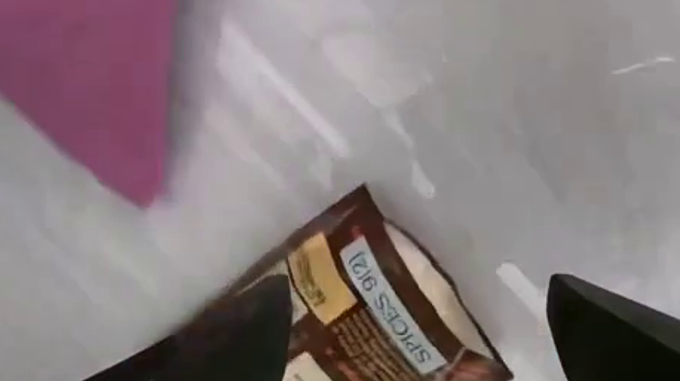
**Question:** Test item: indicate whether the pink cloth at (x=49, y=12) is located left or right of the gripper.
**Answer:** left

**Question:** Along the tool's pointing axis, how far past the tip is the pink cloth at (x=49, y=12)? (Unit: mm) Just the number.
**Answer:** 44

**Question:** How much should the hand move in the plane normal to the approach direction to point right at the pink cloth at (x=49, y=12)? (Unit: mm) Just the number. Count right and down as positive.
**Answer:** (-100, -61)

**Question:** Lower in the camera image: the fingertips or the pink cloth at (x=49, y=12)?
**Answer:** the fingertips

